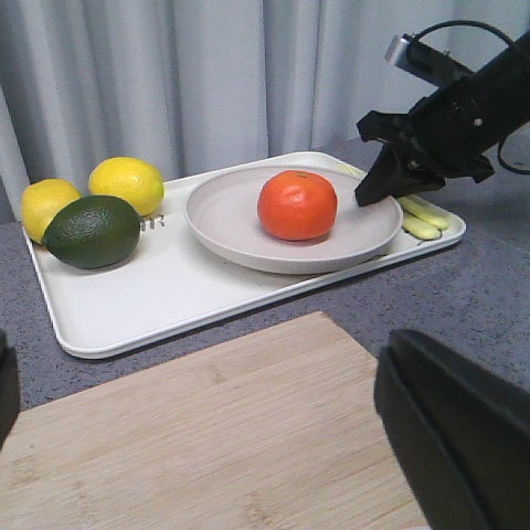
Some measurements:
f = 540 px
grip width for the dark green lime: 3.2 in
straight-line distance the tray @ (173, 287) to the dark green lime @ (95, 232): 3.2 in
